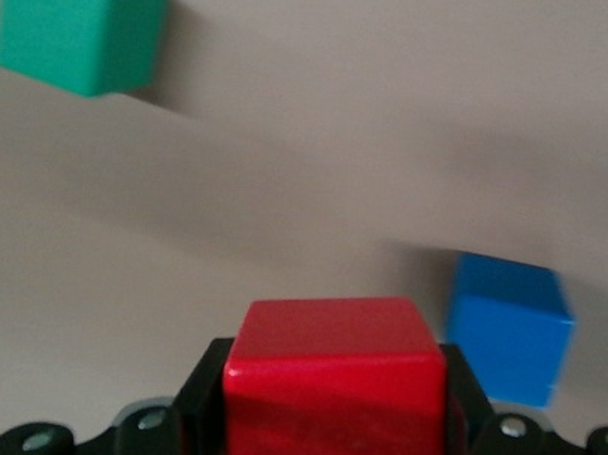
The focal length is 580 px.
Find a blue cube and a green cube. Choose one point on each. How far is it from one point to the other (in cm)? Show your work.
Blue cube: at (508, 325), depth ≈ 24.7 cm
Green cube: at (78, 24), depth ≈ 23.7 cm
Gap in the image plane ≈ 22.0 cm
Depth gap = 24.7 - 23.7 = 1.0 cm
Total distance = √(gap in the image plane² + depth gap²) = √(22.0² + 1.0²) = 22.0 cm
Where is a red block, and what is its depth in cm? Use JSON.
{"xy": [333, 406], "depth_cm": 13.2}
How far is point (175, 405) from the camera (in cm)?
12.2
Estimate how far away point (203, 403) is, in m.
0.125
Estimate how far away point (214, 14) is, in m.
0.279
